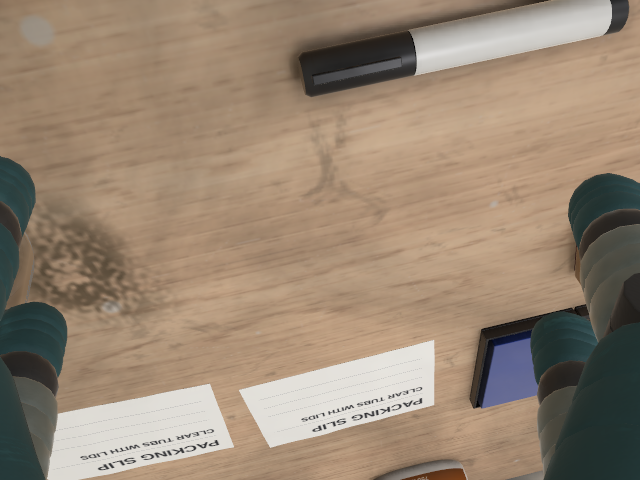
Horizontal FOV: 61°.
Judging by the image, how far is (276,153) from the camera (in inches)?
10.02

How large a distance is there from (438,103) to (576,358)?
0.160 meters

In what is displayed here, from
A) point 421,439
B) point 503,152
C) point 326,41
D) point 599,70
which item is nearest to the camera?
point 326,41

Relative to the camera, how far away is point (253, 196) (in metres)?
0.270

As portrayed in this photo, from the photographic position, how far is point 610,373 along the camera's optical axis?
6.4cm

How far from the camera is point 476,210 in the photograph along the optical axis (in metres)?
0.309

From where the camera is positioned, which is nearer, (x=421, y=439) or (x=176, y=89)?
(x=176, y=89)

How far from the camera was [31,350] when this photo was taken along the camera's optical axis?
118mm

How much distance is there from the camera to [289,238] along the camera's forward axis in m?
0.296

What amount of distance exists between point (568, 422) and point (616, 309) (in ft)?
0.073

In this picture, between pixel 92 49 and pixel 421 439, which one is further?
pixel 421 439

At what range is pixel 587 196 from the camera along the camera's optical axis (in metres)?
0.112

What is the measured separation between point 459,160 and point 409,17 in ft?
0.280

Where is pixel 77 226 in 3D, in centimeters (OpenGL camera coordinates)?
(-11.8, 0.7, -26.2)

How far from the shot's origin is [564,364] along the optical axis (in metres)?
0.119

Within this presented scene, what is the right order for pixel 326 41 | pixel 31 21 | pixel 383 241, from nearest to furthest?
1. pixel 31 21
2. pixel 326 41
3. pixel 383 241

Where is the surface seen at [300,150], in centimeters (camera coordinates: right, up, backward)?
(-0.9, 4.2, -25.6)

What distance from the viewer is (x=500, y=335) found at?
0.393 m

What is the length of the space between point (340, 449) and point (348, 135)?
0.346 metres

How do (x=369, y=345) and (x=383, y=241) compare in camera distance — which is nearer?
(x=383, y=241)

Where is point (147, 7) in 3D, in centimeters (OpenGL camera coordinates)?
(-6.3, 8.5, -19.8)

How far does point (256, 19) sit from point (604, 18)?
140mm

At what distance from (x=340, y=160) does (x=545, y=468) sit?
18.5cm
